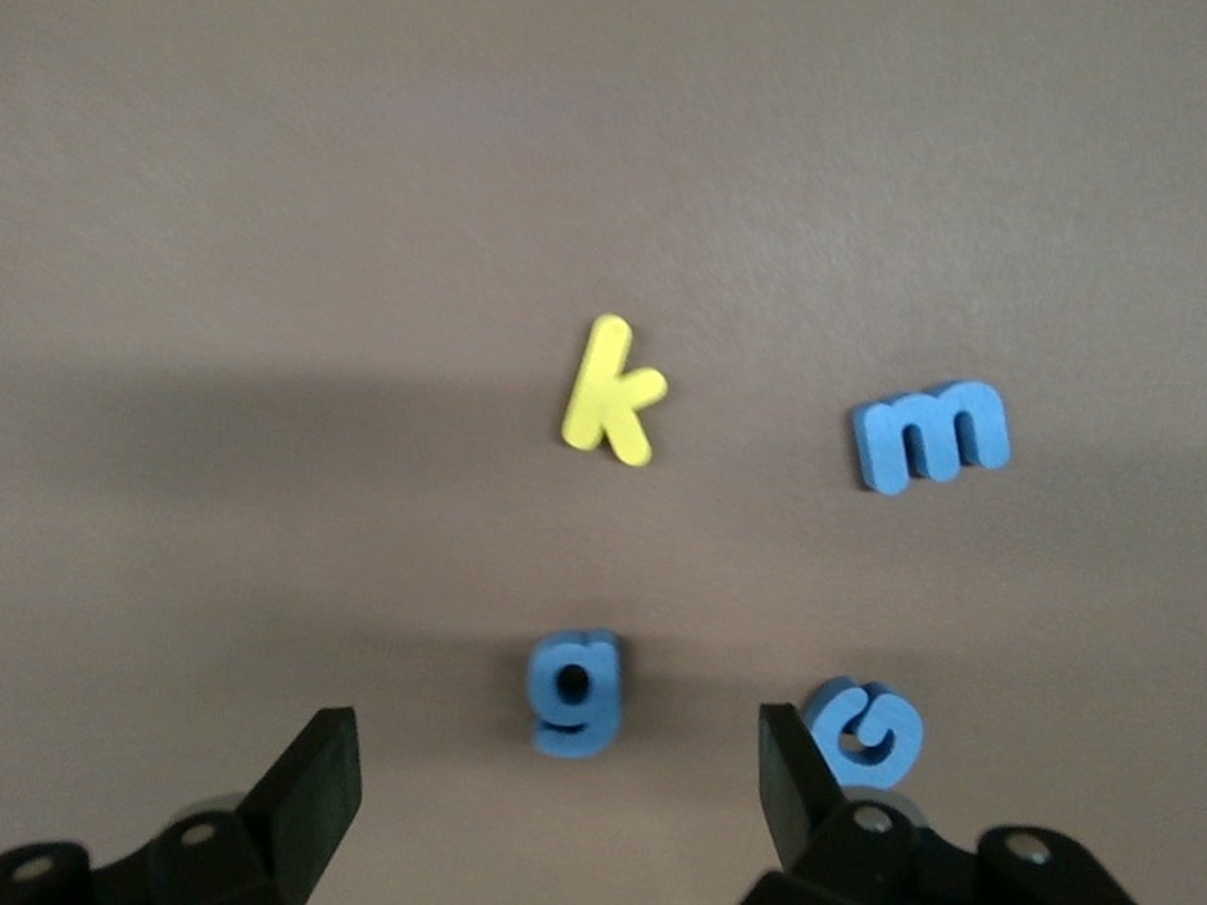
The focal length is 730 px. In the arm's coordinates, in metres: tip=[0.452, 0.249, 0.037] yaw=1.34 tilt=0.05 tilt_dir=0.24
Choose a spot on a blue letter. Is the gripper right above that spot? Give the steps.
Blue letter: at (576, 664)
Spot straight below the gripper: (563, 667)
Error right in the image ≈ 0.003 m
Error up in the image ≈ -0.001 m
Image right, in the arm's axes = (cos(yaw), sin(yaw)) = (cos(1.34), sin(1.34)) = (0.229, 0.973)
Image up, in the arm's axes = (-sin(yaw), cos(yaw)) = (-0.973, 0.229)
Move = error right × image right + error up × image up = 0.003 × (0.229, 0.973) + (-0.001) × (-0.973, 0.229) = (0.002, 0.003) m
Target = tip + move = (0.452, 0.249) + (0.002, 0.003) = (0.454, 0.252) m
Length of the move = √(0.002² + 0.003²) = 0.004 m
Lined up (within 0.02 m)? 0.004 < 0.02, so yes
